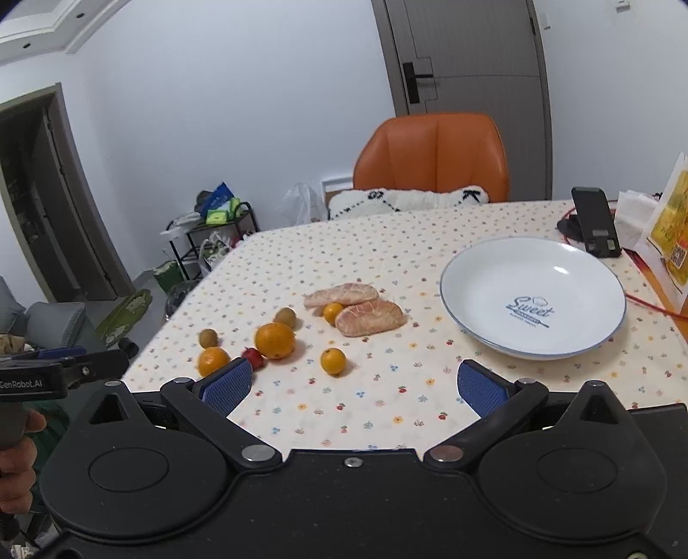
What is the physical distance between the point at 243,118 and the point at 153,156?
814 millimetres

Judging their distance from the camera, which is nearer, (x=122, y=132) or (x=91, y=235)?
(x=122, y=132)

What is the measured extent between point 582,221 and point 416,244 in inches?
10.55

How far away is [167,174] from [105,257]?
0.998 meters

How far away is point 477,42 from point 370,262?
1.585 m

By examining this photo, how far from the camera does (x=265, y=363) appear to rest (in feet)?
1.113

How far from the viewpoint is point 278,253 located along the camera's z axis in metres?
0.580

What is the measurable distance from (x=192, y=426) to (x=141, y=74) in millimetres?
2545

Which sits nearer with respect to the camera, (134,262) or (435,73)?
(435,73)

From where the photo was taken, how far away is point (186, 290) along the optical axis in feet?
5.999

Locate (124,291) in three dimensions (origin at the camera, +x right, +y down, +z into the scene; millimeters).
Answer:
(-2066, 65, 2353)

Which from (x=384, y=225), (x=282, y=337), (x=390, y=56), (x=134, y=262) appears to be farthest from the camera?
(x=134, y=262)

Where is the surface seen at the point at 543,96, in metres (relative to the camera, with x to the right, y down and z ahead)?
(1.043, -1.034, 1.321)

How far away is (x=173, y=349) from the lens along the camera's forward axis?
1.281ft

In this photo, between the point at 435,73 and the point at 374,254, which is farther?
the point at 435,73

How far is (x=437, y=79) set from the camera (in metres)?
1.411

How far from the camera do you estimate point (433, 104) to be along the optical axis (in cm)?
149.6

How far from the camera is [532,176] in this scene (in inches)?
63.34

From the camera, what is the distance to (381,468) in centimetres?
5.3

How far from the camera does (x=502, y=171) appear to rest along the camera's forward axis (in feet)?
2.277

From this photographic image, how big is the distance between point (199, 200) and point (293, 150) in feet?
2.359

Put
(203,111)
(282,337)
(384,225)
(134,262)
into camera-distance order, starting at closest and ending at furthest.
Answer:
(282,337)
(384,225)
(203,111)
(134,262)

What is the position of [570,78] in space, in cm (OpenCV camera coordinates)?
(101.2, -96.2, 101.2)
